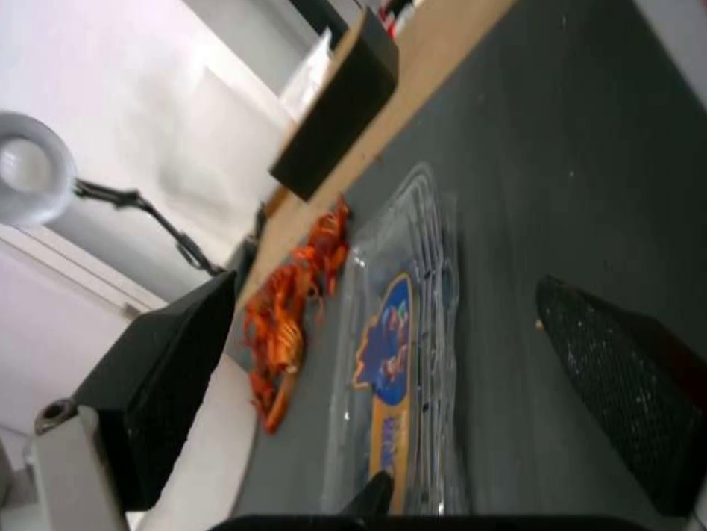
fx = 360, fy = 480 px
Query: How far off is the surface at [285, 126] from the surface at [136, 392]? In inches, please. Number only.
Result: 27.9
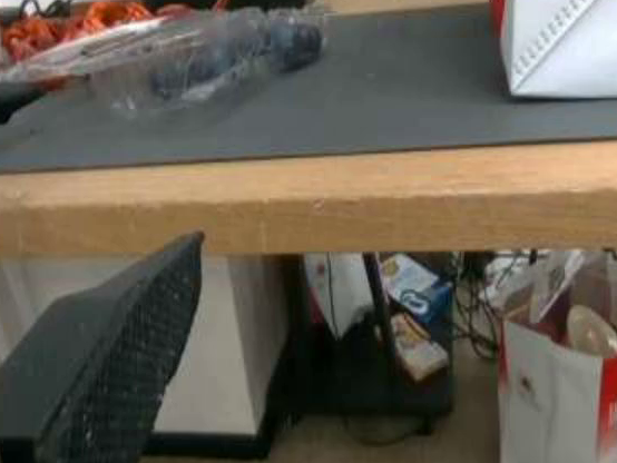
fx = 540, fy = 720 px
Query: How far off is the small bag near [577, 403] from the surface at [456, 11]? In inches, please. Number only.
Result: 24.1
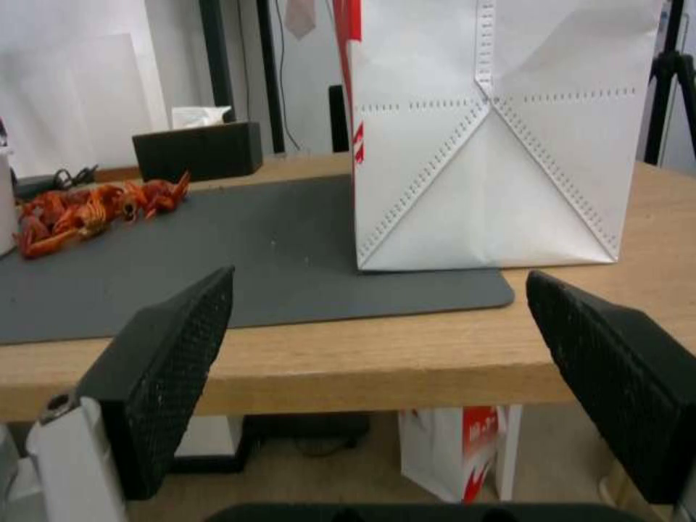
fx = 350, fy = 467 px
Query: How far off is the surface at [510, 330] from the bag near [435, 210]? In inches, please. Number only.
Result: 3.4
